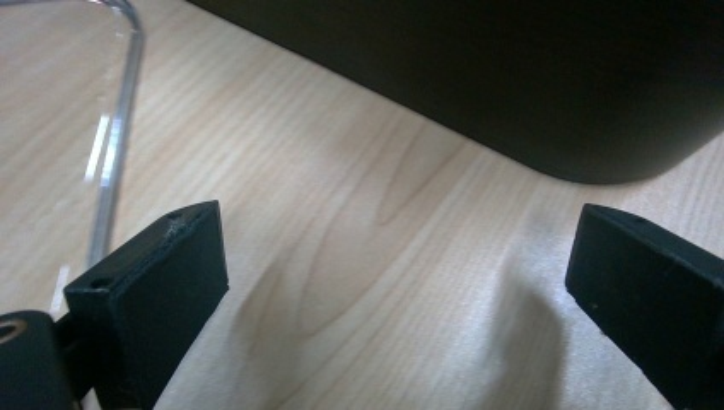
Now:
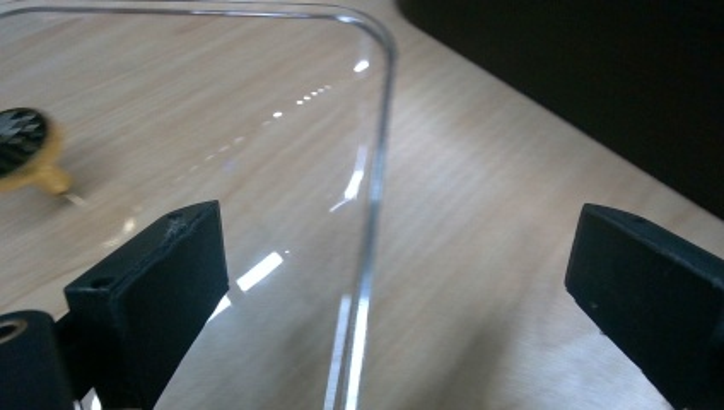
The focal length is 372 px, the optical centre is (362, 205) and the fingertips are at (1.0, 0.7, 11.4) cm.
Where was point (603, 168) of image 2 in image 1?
[374, 116]
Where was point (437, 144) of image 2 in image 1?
[190, 126]
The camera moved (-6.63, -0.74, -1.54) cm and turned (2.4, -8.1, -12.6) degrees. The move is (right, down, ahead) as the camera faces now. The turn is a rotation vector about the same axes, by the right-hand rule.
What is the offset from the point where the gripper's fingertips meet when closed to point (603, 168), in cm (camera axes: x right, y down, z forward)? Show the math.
Same point in image 1: (374, 116)
Lens distortion: small
With the camera's turn undone = (374, 116) rotated by (-2.4, 8.1, 12.6) degrees = (444, 141)
Disparity in x = 444 − 603 = -159 px
Pixels from centre = 444 − 362 = 82 px
Depth = (focal length × move right − pixels from centre × move ahead) ÷ disparity = (372 × (-6.63) − 82 × (-1.54)) ÷ (-159) = (-2466.36 − (-126.28)) ÷ (-159) = -2340.08 ÷ (-159) = 14.7 cm
Right of the camera = (x − centre x) × depth ÷ focal length = (603 − 362) × 14.7 ÷ 372 = 9.5 cm
Down from the camera = (y − centre y) × depth ÷ focal length = (168 − 205) × 14.7 ÷ 372 = -1.5 cm
From the fingertips = (right, down, depth) − fingertips = (9.5, -1.5, 14.7) − (1.0, 0.7, 11.4) = (8.5, -2.2, 3.3) cm
Is that point where the fingertips would close? no
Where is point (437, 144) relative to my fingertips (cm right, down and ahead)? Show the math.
Same point in image 1: (190, 126)
Lens distortion: small
With the camera's turn undone = (190, 126) rotated by (-2.4, 8.1, 12.6) degrees = (269, 118)
Disparity in x = 269 − 437 = -168 px
Pixels from centre = 269 − 362 = -93 px
Depth = (focal length × move right − pixels from centre × move ahead) ÷ disparity = (372 × (-6.63) − (-93) × (-1.54)) ÷ (-168) = (-2466.36 − 143.22) ÷ (-168) = -2609.58 ÷ (-168) = 15.5 cm
Right of the camera = (x − centre x) × depth ÷ focal length = (437 − 362) × 15.5 ÷ 372 = 3.1 cm
Down from the camera = (y − centre y) × depth ÷ focal length = (144 − 205) × 15.5 ÷ 372 = -2.5 cm
From the fingertips = (right, down, depth) − fingertips = (3.1, -2.5, 15.5) − (1.0, 0.7, 11.4) = (2.1, -3.2, 4.1) cm
Is that point where the fingertips would close? no
